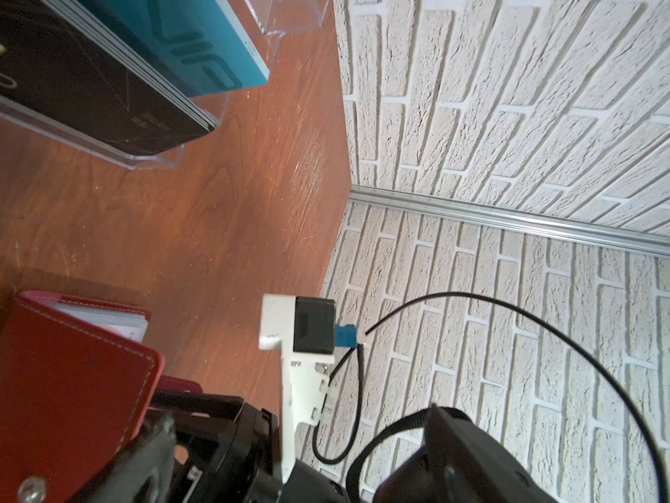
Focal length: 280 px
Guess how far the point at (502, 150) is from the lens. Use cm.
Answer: Somewhere near 57.9 centimeters.
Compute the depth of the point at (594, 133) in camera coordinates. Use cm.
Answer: About 50.7 centimeters.
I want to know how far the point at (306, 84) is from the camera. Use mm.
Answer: Approximately 362 millimeters.
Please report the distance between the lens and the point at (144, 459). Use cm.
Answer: I'd say 6.6 centimeters.
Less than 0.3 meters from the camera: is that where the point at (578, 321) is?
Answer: no
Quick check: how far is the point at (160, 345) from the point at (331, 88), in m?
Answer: Straight line: 0.420 meters.
